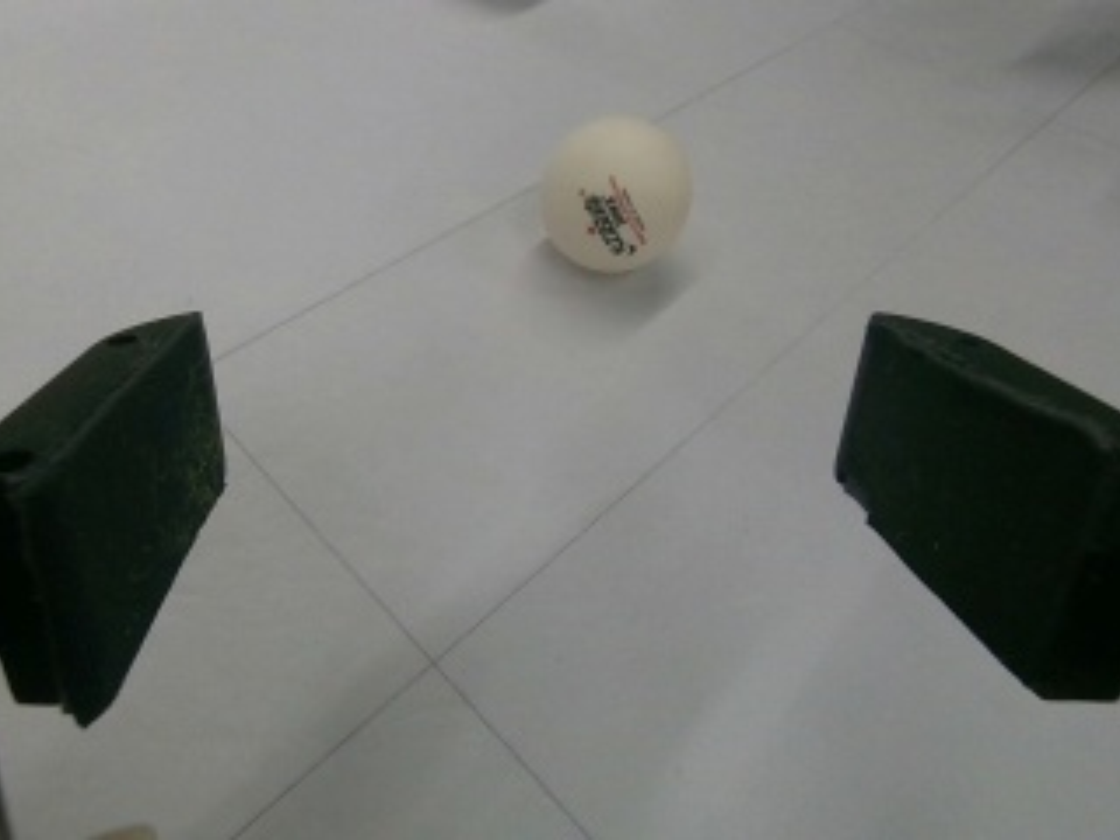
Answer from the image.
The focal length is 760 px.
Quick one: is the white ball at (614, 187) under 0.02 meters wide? no
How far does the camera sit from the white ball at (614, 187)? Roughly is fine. It's about 18 centimeters away.
